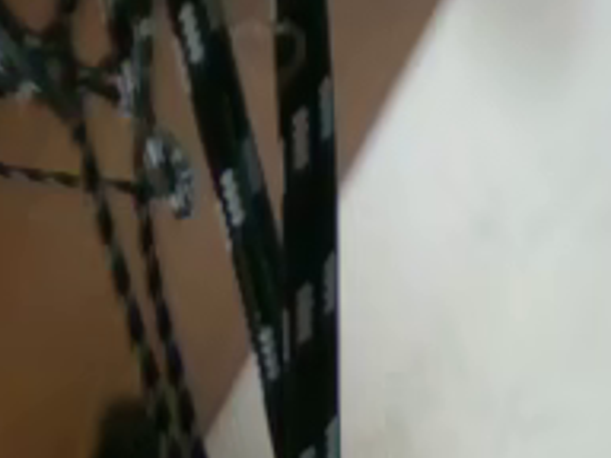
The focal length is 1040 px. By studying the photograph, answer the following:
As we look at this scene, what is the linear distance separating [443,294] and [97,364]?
23.0cm

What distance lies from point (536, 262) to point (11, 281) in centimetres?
29.5

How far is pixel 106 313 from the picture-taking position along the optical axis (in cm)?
62.1

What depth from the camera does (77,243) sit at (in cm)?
54.2

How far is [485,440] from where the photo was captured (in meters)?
0.684

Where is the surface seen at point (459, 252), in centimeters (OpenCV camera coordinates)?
(9.7, 1.6, 65.1)

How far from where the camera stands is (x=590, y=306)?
58.6cm

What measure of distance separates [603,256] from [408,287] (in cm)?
16.3

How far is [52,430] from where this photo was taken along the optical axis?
27.93 inches

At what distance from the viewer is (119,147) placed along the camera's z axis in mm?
496

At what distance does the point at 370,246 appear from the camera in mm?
713

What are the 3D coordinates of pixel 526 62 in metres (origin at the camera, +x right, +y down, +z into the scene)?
(0.120, -0.089, 0.570)

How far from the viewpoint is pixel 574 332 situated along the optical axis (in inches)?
23.60

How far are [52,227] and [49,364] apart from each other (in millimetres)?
142

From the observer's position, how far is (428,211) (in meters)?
0.662

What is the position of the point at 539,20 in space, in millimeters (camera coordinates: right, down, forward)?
(124, -109, 555)

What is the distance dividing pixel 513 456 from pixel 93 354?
281 millimetres
